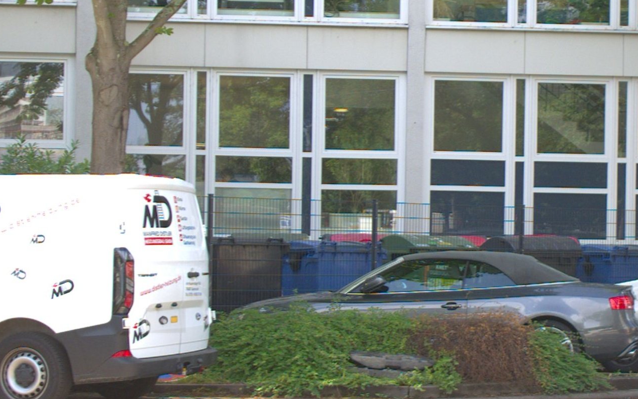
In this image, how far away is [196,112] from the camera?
112 ft

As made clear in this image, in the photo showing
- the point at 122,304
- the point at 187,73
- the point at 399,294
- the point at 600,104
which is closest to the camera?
the point at 122,304

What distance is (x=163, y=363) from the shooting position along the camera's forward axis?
44.7 feet

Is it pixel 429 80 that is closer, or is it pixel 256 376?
pixel 256 376

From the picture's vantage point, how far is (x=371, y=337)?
1636cm

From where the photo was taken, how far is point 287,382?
1549 centimetres

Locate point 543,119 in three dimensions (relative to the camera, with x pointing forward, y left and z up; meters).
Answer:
(29.60, -3.86, 1.37)

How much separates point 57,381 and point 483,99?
21407 millimetres

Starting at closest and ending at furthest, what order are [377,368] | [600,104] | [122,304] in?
1. [122,304]
2. [377,368]
3. [600,104]

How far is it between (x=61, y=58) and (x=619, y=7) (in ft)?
32.1

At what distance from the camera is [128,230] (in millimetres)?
13458

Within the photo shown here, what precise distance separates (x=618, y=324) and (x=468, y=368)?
247 centimetres

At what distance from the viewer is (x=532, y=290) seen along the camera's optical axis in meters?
17.7

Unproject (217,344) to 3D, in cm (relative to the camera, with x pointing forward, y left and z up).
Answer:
(1468, 87, -123)

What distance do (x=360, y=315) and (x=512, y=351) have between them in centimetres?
148

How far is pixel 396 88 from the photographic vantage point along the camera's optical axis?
3148cm

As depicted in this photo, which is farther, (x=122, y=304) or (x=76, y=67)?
(x=76, y=67)

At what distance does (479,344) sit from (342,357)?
134 cm

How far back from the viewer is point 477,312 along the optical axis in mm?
16617

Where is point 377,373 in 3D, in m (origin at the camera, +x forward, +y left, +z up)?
(15.50, -0.52, -1.56)

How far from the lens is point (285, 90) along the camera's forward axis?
34345 mm

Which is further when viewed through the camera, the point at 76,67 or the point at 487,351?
the point at 76,67

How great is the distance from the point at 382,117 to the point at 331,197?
23.2 ft
